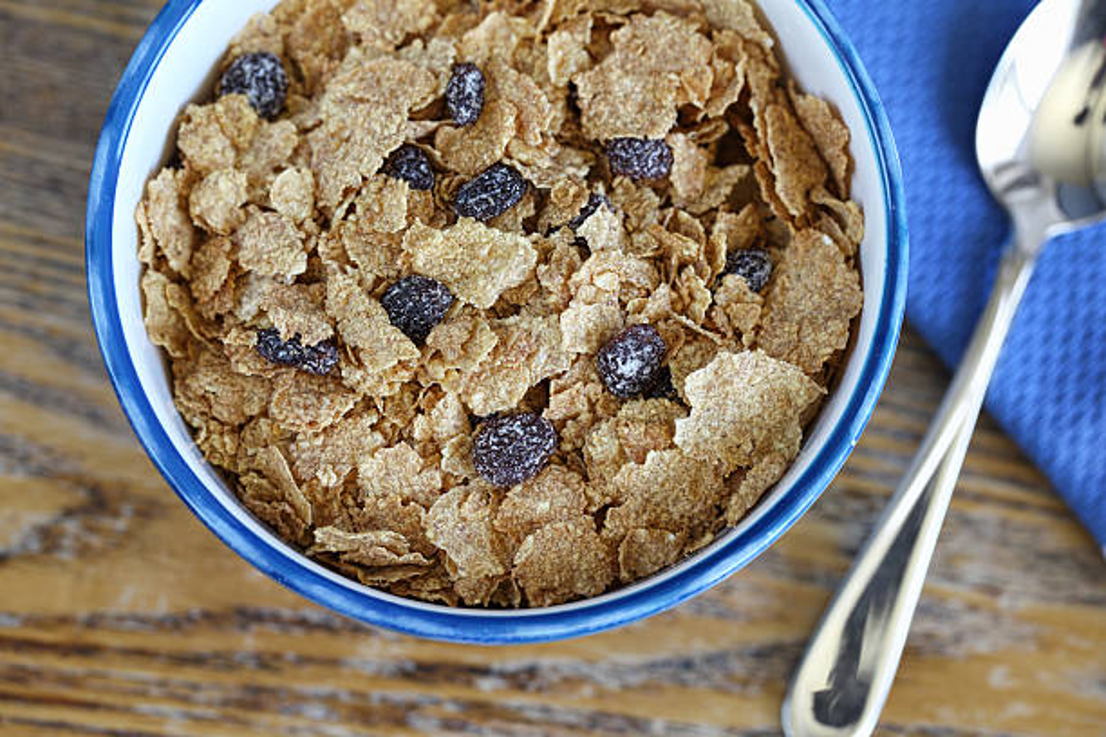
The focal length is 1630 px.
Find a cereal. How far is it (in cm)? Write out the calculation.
Pixel: (743, 409)
Opposite edges: (676, 434), (814, 383)
Size in pixels = √((814 − 676)² + (434 − 383)²) = 147 px
Real size ≈ 2.3 cm
Distance = focal length × real size / size in pixels = 1630 × 2.3 / 147 = 25.5 cm
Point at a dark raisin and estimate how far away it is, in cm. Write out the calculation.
Pixel: (512, 448)
Opposite edges: (474, 465), (555, 430)
Size in pixels = √((555 − 474)² + (465 − 430)²) = 88 px
Real size ≈ 1.4 cm
Distance = focal length × real size / size in pixels = 1630 × 1.4 / 88 = 25.9 cm
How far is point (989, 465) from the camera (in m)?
0.306
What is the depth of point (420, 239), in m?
0.259
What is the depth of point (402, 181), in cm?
26.3
